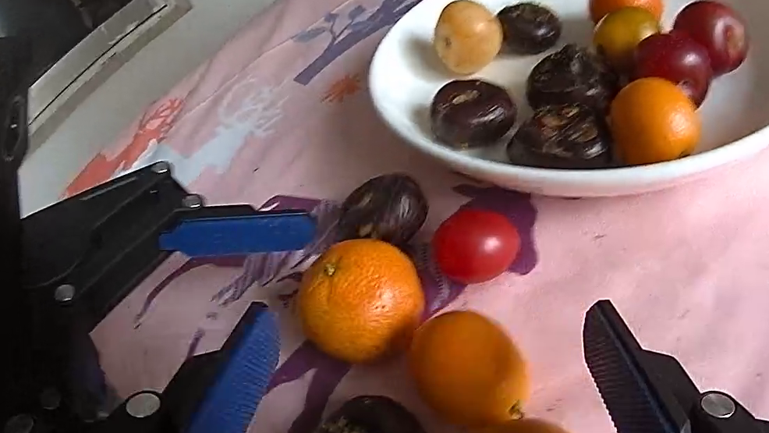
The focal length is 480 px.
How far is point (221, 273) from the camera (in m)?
0.242
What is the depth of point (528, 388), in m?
0.150
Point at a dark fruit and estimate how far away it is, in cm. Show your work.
Location: (384, 208)
Endpoints: (342, 205), (427, 212)
Apparent span = sqrt((427 - 342)^2 + (212 - 205)^2) = 85 px
Actual span ≈ 3.9 cm
Distance from the camera = focal length * actual span / apparent span = 480 * 3.9 / 85 = 22.0 cm
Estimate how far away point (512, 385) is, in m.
0.132
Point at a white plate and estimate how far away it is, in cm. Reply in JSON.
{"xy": [757, 103], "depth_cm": 18.8}
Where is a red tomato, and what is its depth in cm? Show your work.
Location: (476, 243)
Endpoints: (441, 268), (510, 221)
Apparent span = sqrt((510 - 441)^2 + (268 - 221)^2) = 83 px
Actual span ≈ 3.2 cm
Distance from the camera = focal length * actual span / apparent span = 480 * 3.2 / 83 = 18.5 cm
